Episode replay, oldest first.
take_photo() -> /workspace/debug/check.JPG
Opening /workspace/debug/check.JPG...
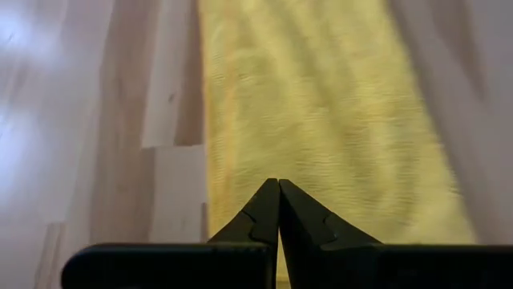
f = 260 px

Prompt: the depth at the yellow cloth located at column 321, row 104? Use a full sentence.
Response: In camera coordinates, the yellow cloth located at column 321, row 104 has a depth of 19.1 cm.

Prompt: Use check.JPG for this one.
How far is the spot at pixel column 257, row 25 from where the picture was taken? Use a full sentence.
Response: Seen from the camera, the spot at pixel column 257, row 25 lies at a depth of 22.1 cm.

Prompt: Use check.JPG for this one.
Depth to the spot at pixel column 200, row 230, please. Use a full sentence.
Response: The image puts the spot at pixel column 200, row 230 at a depth of 16.6 cm.

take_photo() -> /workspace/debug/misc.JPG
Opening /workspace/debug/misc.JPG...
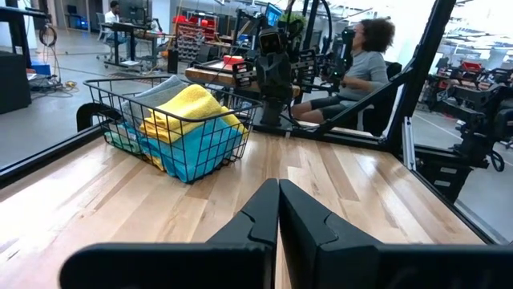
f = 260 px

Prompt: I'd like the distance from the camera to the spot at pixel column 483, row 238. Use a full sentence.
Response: The distance between the lens and the spot at pixel column 483, row 238 is 43.3 cm.

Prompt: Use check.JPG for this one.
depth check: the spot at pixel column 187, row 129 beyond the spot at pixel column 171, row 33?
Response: No

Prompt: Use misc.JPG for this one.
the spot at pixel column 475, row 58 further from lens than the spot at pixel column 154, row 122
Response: Yes

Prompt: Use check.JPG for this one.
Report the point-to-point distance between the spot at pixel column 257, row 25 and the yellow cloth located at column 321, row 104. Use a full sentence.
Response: The estimated distance from the yellow cloth located at column 321, row 104 to the spot at pixel column 257, row 25 is 9.1 cm.

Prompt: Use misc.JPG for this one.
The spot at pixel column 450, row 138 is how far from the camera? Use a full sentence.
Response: The depth of the spot at pixel column 450, row 138 is 400.5 cm.

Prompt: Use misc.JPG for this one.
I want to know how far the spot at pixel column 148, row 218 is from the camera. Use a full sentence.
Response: Measured from the camera, the spot at pixel column 148, row 218 is 36.0 cm away.

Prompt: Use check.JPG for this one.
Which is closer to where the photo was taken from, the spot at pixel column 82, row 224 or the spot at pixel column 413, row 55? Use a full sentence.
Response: From the camera's viewpoint, the closer of the spot at pixel column 82, row 224 and the spot at pixel column 413, row 55 is the spot at pixel column 82, row 224.

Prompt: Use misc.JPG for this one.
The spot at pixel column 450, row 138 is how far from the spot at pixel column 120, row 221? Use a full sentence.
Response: The 3D distance between the spot at pixel column 120, row 221 and the spot at pixel column 450, row 138 comes to 485.5 cm.

